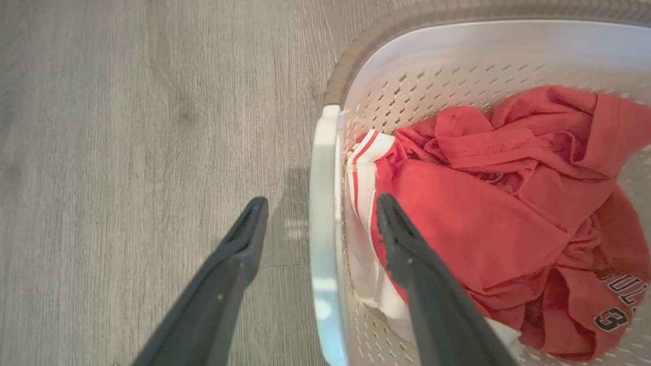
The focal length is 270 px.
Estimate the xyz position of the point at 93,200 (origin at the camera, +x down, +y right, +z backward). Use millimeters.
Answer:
(19, -242, -282)

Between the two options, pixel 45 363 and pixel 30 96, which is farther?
pixel 30 96

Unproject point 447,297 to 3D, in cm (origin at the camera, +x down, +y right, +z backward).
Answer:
(2.7, 2.8, -6.3)

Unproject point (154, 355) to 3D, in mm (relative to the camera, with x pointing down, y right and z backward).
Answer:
(35, -34, -55)

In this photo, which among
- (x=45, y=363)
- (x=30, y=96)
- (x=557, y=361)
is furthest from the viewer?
(x=30, y=96)

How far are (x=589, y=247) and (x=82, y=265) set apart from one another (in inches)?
18.77

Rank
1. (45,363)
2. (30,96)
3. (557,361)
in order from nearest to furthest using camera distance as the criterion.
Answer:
(557,361) → (45,363) → (30,96)

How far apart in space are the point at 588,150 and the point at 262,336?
12.64 inches

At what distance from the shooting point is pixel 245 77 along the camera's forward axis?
303 millimetres

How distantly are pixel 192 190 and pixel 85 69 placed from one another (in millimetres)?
204

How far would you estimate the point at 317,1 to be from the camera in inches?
12.53

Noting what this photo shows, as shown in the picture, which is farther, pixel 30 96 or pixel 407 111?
pixel 30 96

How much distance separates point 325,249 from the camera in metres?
0.106

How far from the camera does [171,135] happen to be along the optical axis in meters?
0.292

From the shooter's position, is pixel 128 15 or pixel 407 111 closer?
pixel 407 111

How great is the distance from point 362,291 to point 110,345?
9.75 inches

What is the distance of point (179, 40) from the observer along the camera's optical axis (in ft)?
1.020

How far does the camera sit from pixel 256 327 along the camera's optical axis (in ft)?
0.862

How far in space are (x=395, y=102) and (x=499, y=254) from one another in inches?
5.69

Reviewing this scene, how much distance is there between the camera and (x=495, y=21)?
14.5cm

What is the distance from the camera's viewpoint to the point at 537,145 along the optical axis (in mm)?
215

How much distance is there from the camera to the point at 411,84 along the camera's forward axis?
19.0 centimetres

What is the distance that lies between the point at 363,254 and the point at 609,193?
0.212 meters
